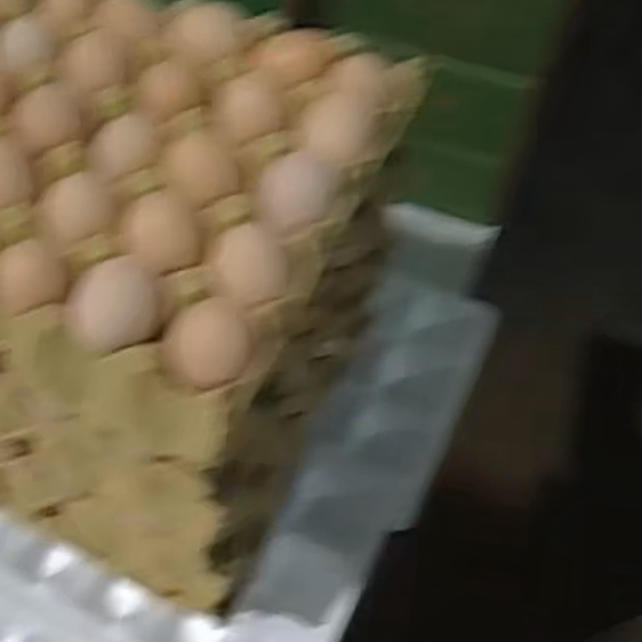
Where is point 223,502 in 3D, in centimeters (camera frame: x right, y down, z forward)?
(-4.9, 8.8, 44.7)

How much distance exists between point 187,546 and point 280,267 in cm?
17.2

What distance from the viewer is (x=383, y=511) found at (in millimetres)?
676

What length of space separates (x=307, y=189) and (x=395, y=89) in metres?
0.088

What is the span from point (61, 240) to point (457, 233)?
507 mm

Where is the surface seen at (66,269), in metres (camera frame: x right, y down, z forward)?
(-0.122, -0.025, 0.426)

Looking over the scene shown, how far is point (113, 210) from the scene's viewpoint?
0.450m

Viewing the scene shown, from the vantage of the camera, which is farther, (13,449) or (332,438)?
(332,438)

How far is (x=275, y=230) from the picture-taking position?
0.443 meters

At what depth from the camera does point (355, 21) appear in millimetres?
759

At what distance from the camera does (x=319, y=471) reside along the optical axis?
0.680m

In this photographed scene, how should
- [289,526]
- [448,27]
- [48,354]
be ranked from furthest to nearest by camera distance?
[448,27]
[289,526]
[48,354]

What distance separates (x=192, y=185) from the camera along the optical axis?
454 mm

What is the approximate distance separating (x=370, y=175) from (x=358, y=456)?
280 millimetres

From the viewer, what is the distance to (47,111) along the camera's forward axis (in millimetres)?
487

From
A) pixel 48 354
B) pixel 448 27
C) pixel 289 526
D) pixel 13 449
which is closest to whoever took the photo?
pixel 48 354

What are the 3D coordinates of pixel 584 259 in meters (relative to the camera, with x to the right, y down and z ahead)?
(0.557, -0.134, 2.060)

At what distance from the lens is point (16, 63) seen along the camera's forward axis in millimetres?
504

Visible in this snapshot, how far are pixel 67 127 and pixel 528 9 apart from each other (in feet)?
1.352

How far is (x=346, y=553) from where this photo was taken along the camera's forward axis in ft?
2.074

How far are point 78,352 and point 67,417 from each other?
0.128 feet

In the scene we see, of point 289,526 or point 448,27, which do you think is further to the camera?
point 448,27

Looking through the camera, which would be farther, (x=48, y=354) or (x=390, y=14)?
(x=390, y=14)
